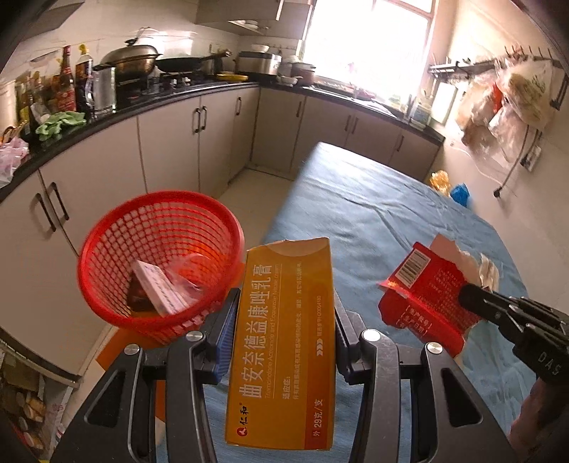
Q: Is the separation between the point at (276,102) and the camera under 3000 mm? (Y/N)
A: Y
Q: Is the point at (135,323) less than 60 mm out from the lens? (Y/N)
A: N
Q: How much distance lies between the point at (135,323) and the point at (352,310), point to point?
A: about 208 mm
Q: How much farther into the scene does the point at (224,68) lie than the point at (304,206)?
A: about 1091 mm
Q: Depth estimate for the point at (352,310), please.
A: about 208 mm
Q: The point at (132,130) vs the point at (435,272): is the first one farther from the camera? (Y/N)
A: Y
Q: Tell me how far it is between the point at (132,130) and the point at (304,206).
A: about 671 mm
